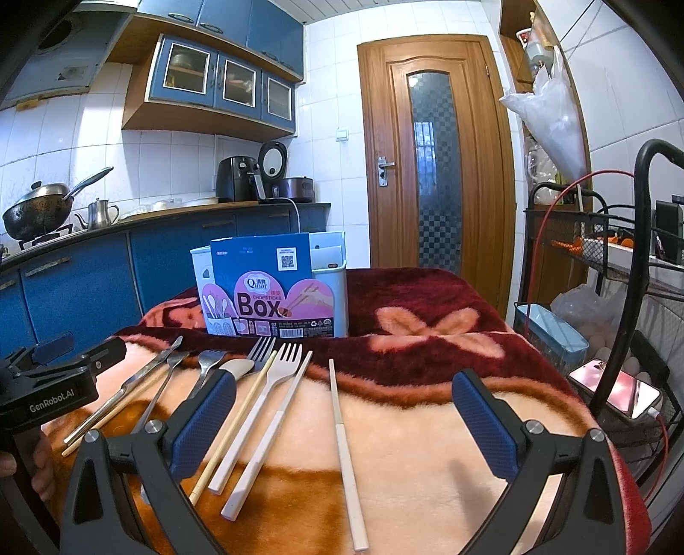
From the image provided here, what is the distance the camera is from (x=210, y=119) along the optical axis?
39.29 inches

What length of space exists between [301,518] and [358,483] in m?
0.036

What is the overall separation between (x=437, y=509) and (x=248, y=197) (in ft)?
4.528

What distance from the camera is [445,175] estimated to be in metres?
1.258

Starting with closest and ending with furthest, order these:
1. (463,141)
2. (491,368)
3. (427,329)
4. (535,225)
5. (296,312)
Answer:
1. (491,368)
2. (296,312)
3. (427,329)
4. (535,225)
5. (463,141)

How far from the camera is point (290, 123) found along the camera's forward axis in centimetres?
144.1

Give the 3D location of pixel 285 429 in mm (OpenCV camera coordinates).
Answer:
(-38, 90, 157)

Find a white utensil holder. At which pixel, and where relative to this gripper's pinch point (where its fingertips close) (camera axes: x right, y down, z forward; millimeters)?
(329,290), offset (-15, -42, 146)

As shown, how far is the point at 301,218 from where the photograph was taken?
1.388 metres

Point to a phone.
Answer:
(616,391)

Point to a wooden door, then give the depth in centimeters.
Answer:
(432, 162), 126.2 centimeters

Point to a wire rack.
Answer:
(630, 307)

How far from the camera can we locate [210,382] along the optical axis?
0.292 ft

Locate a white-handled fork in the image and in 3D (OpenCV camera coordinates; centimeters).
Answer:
[246,425], at (-6.6, 8.8, 15.4)

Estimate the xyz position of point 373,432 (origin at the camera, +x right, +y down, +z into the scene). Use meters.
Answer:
(0.020, 0.088, 0.152)

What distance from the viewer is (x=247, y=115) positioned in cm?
110.2

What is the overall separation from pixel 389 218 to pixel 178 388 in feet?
4.718

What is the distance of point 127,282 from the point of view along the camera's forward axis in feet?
1.883

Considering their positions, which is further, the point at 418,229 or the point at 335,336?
the point at 418,229

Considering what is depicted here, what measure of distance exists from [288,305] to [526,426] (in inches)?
9.62

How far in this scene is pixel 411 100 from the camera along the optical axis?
3.838 feet
